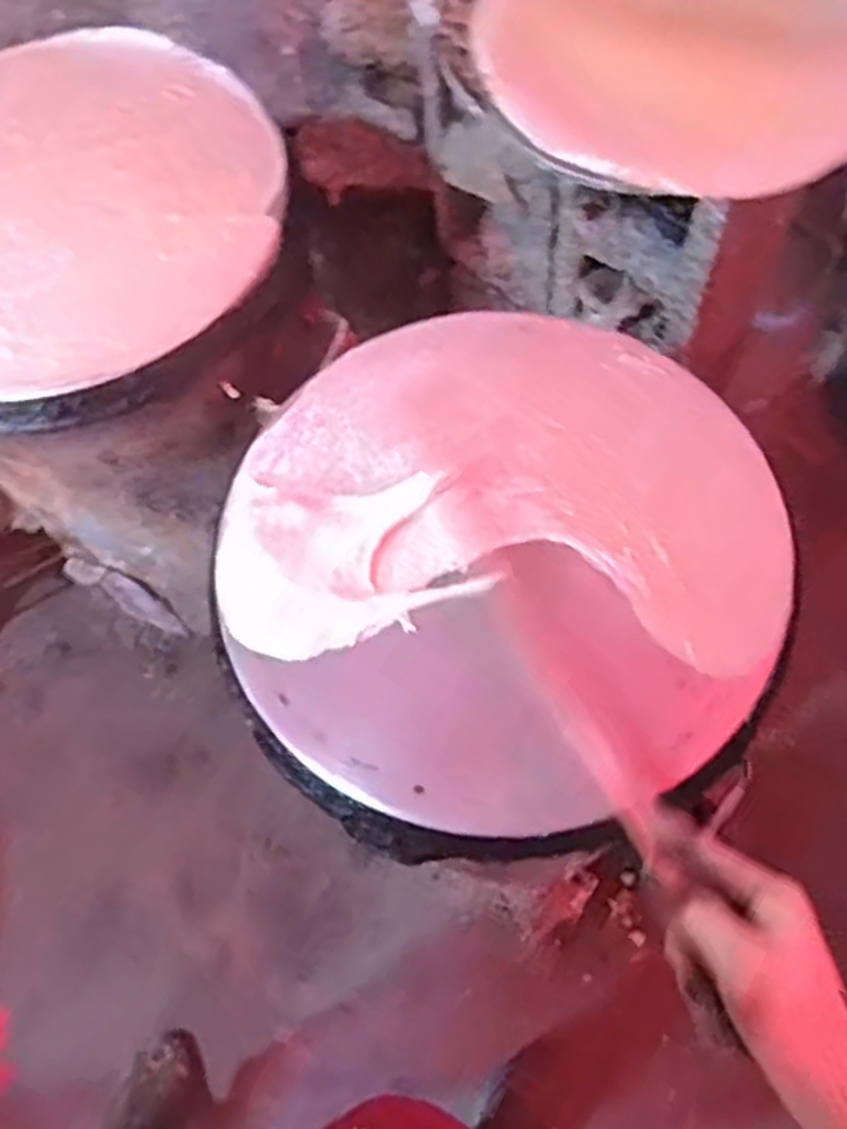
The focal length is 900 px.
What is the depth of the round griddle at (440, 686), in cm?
59.0
